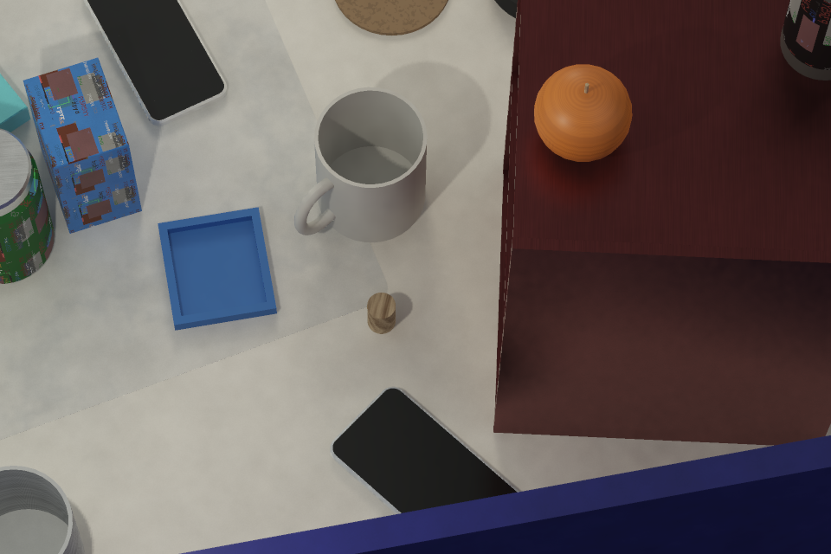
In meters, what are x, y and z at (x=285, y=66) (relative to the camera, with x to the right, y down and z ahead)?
(-0.108, -0.175, 2.219)

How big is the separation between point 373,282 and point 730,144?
42.5 centimetres

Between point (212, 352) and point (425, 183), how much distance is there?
21.7 cm

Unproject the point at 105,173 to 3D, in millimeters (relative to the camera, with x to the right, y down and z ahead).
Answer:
(-242, -81, 2083)

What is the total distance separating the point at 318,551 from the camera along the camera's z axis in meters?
1.613

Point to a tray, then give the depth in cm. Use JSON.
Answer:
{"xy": [216, 268], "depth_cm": 214.1}

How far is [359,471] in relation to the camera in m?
2.067

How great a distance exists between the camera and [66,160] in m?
2.048

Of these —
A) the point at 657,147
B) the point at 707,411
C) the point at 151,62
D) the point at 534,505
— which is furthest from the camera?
the point at 151,62

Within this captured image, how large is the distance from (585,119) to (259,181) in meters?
0.488

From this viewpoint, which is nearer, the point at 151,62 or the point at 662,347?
the point at 662,347

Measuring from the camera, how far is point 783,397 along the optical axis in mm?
1995

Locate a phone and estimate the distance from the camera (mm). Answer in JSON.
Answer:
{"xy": [412, 457], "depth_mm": 2072}

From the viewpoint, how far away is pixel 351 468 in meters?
2.068

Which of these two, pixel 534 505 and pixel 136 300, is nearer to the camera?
pixel 534 505

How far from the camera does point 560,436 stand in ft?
6.852

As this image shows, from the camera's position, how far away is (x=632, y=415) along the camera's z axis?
2.043 m

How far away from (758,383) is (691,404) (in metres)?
0.067

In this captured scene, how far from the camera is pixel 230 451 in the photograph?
208.1cm
